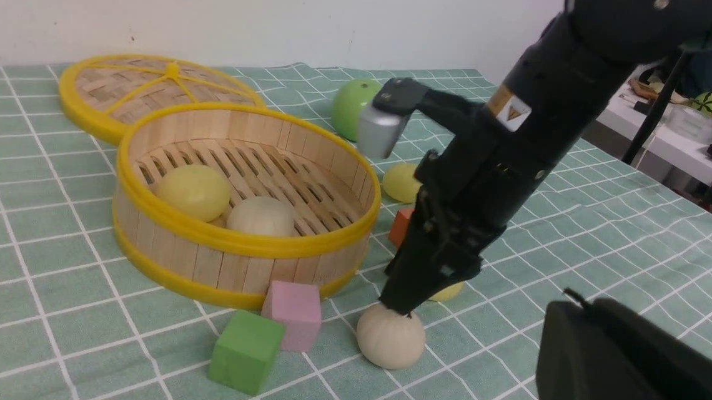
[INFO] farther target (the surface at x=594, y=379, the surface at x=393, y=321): surface at x=393, y=321
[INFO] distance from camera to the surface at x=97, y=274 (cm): 40.9
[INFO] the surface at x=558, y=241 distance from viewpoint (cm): 64.6
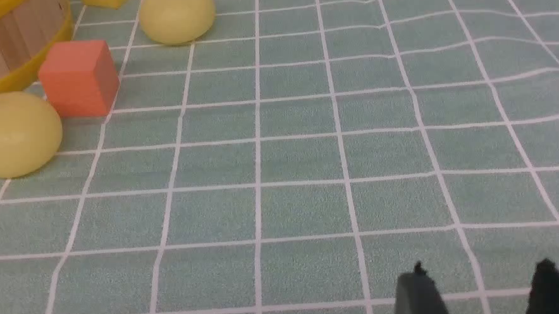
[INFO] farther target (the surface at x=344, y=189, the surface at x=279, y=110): surface at x=279, y=110
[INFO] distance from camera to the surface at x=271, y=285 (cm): 27.5
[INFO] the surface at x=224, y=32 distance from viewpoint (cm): 46.6
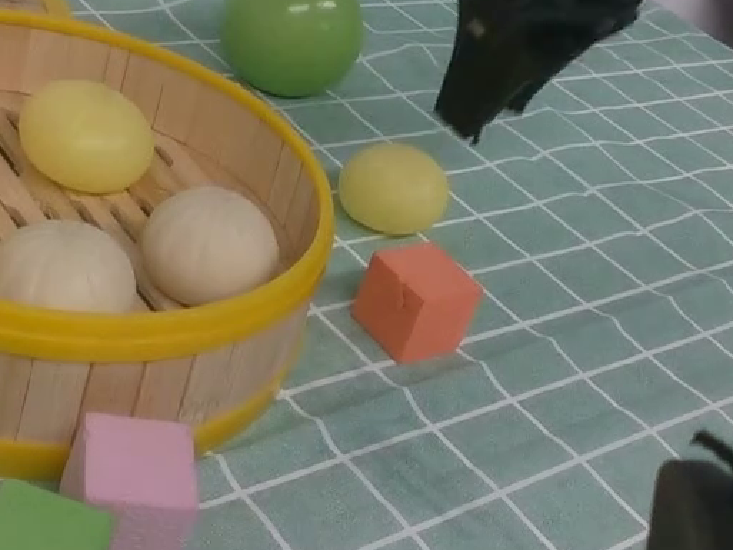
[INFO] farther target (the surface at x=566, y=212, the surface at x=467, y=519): surface at x=566, y=212
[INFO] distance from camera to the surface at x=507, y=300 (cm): 60.9
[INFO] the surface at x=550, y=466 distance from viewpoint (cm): 51.3
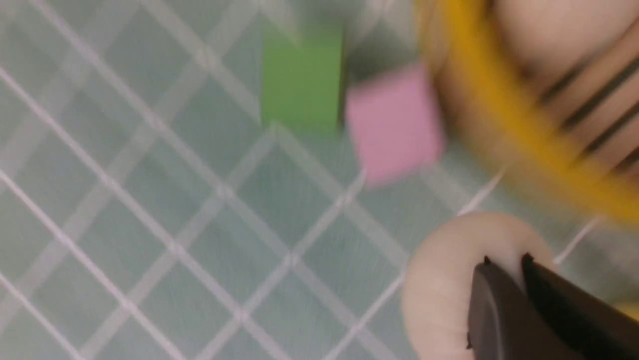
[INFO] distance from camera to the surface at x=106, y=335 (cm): 26.2
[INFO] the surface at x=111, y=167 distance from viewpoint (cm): 25.8
